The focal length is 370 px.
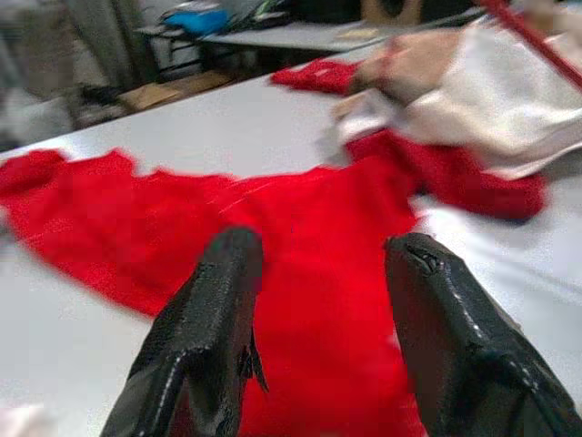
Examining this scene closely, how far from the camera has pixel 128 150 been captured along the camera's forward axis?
51.2 cm

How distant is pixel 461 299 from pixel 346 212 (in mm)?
207

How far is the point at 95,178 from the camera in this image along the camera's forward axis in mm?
396

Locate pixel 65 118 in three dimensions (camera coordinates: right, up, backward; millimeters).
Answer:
(-715, 311, -1143)

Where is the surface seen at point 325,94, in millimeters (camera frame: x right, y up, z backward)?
(52, 219, -650)

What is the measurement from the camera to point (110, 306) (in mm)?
259

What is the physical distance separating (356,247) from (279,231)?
54 millimetres

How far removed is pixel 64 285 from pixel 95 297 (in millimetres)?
36

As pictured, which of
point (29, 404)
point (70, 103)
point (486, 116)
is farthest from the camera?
point (70, 103)

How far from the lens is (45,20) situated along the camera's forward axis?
1106mm

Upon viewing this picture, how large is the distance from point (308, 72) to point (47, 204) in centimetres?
51.6

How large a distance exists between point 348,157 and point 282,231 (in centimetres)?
17.5

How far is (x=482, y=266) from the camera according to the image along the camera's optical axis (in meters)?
0.26

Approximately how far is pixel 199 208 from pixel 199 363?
231 mm

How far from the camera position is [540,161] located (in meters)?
0.34

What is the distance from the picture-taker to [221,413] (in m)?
0.07

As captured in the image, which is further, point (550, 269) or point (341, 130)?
point (341, 130)

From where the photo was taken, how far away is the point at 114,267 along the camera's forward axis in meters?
0.28

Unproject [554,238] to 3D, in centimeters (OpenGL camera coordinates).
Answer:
(19.3, -1.5, -27.5)

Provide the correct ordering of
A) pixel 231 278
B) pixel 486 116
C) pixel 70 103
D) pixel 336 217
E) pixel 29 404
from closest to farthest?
pixel 231 278, pixel 29 404, pixel 336 217, pixel 486 116, pixel 70 103

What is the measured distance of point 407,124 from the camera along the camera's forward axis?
1.195ft

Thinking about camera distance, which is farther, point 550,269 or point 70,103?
point 70,103

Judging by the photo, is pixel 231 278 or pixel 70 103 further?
pixel 70 103
